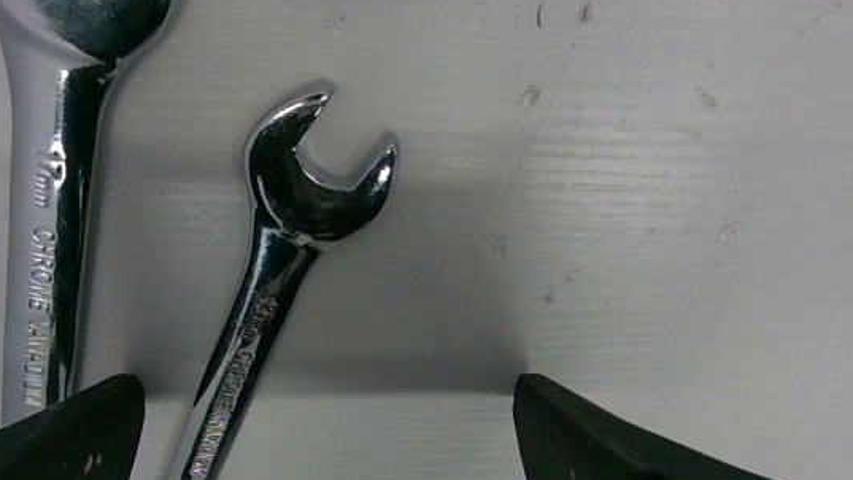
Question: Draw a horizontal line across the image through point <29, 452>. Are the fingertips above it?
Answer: Yes.

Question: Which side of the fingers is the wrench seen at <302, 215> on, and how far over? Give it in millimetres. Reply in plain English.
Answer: Should be 4 millimetres left.

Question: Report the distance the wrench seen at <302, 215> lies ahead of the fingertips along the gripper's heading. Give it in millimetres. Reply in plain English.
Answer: Estimated 11 millimetres.

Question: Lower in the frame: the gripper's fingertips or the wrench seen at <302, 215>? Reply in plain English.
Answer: In the frame, the gripper's fingertips appear lower than the wrench seen at <302, 215>.

